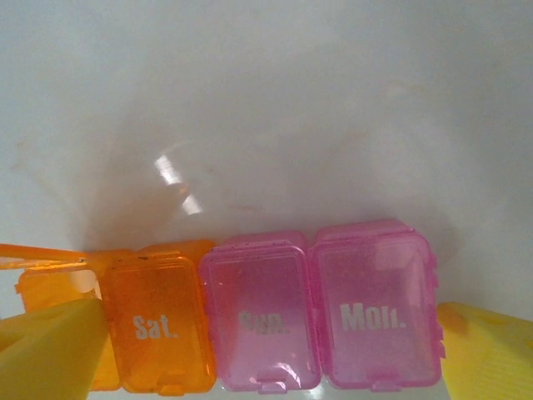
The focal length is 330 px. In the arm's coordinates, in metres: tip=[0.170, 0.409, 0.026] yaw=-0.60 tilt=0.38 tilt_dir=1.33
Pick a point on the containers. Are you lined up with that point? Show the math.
Containers: at (317, 308)
Where the gripper would land: (269, 317)
Error right in the image: about 0.013 m
Error up in the image: about 0.005 m
Image right, in the arm's axes = (cos(yaw), sin(yaw)) = (cos(-0.60), sin(-0.60)) = (0.825, -0.565)
Image up, in the arm's axes = (-sin(yaw), cos(yaw)) = (0.565, 0.825)
Move = error right * image right + error up * image up = 0.013 * (0.825, -0.565) + 0.005 * (0.565, 0.825) = (0.014, -0.003) m
New position = tip + move = (0.170, 0.409) + (0.014, -0.003) = (0.184, 0.406) m
Length of the move = sqrt(0.014^2 + (-0.003)^2) = 0.014 m
Lined up (within 0.02 m)? 0.014 < 0.02, so yes
